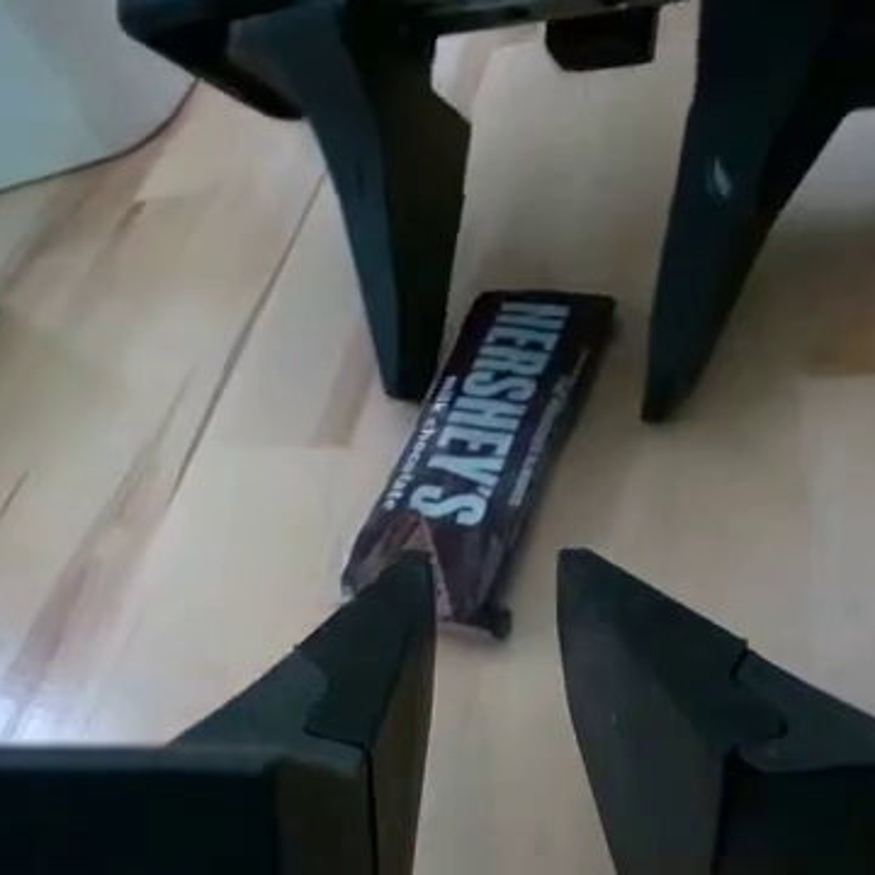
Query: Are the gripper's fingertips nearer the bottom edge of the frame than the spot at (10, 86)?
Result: Yes.
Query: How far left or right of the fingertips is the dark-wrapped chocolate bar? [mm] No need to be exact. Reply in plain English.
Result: Around 5 mm right.
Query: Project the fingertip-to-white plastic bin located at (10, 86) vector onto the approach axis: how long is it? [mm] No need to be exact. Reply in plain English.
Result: Roughly 221 mm ahead of the tips.
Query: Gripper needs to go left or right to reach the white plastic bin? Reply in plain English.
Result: The answer is left.
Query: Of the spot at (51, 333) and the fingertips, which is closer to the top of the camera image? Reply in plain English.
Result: The spot at (51, 333) is nearer the top of the camera image than the fingertips.
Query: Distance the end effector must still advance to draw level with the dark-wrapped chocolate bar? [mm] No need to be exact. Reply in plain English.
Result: Approximately 50 mm.
